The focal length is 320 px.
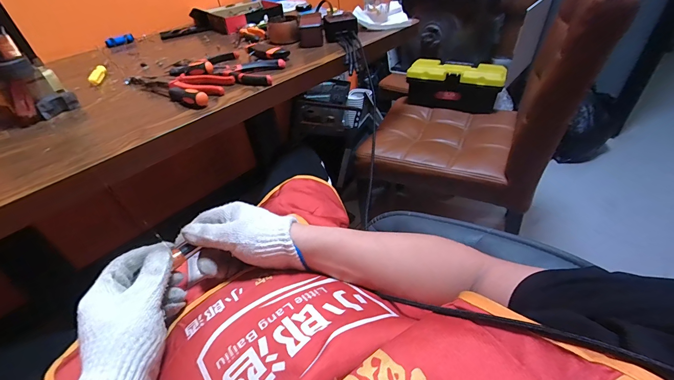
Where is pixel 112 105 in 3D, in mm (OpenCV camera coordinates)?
(-422, -158, 592)

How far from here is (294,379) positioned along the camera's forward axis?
249mm

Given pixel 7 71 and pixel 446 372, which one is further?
pixel 7 71

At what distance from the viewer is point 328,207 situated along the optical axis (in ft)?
1.971

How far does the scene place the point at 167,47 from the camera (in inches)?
32.96

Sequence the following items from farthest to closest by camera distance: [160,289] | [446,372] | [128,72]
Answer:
[128,72] → [160,289] → [446,372]

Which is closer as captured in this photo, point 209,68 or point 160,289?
point 160,289

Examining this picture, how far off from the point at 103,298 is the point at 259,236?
0.156 meters

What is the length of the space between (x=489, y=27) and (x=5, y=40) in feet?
4.004

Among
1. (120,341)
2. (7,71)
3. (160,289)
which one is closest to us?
(120,341)

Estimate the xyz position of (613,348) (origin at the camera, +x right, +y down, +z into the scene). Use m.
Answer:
(0.156, 0.089, 0.178)

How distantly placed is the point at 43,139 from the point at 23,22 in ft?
1.816

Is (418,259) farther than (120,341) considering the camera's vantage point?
Yes

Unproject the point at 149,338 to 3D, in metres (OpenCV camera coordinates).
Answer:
(-0.174, 0.138, 0.293)

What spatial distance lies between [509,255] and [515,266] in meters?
0.084

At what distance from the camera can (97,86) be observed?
0.657 meters

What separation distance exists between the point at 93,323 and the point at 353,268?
0.839ft

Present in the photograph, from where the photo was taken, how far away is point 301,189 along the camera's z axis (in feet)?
2.013

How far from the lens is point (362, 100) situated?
1.466 meters

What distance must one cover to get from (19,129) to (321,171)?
0.548 meters

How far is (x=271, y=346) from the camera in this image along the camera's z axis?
27.9 centimetres

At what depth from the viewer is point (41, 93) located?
1.802 ft

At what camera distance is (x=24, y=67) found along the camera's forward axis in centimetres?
52.0
